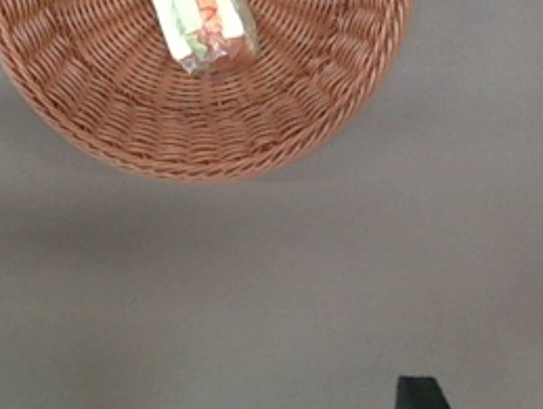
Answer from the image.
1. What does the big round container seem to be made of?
It seems to be made of woven wicker.
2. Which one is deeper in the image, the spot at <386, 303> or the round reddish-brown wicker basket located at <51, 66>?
the spot at <386, 303>
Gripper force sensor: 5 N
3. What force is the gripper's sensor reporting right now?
5 N
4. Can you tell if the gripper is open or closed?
I can't tell, because only a small dark tip is visible at the bottom edge.
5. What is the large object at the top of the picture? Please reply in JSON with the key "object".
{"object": "basket"}
